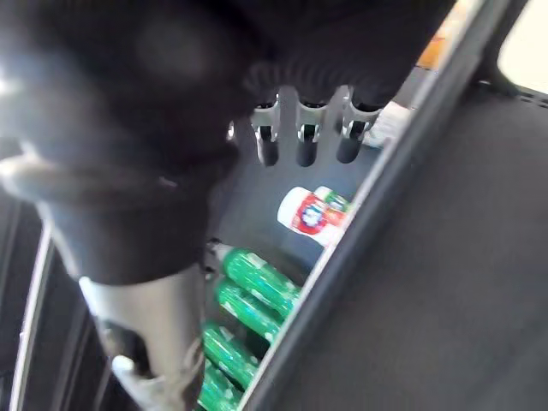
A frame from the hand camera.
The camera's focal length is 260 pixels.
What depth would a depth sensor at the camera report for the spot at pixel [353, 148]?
16.6 cm

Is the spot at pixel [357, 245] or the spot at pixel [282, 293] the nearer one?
the spot at pixel [357, 245]

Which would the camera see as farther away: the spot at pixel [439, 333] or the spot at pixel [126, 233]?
the spot at pixel [439, 333]

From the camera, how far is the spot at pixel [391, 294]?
40.9 cm

